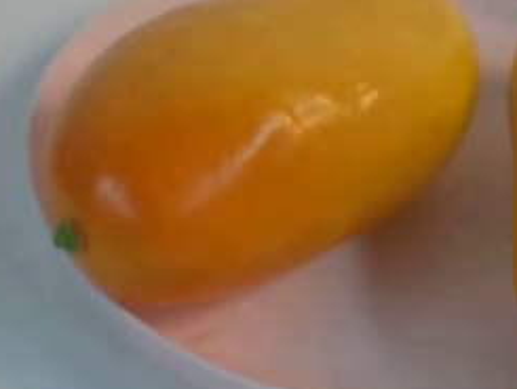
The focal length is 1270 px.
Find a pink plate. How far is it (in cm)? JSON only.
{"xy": [387, 343], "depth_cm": 28.3}
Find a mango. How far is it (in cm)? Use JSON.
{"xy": [250, 127], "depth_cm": 26.0}
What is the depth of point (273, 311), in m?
0.29
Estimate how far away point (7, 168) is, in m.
0.34
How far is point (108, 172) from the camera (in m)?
0.26
